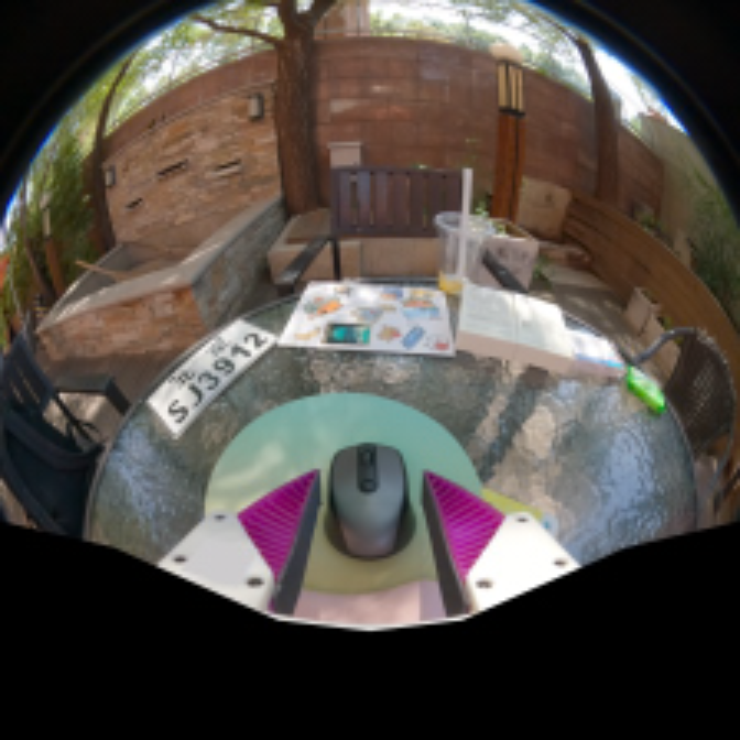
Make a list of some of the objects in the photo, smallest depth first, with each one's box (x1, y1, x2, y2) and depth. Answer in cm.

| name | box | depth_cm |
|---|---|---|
| gray computer mouse | [330, 443, 406, 558] | 17.4 |
| round green placemat | [205, 393, 482, 595] | 24.8 |
| license plate | [149, 320, 278, 439] | 27.5 |
| white book | [456, 284, 572, 373] | 32.0 |
| clear plastic cup | [433, 211, 492, 294] | 36.9 |
| white book | [278, 281, 456, 357] | 37.4 |
| brown wooden bench | [274, 165, 462, 294] | 88.8 |

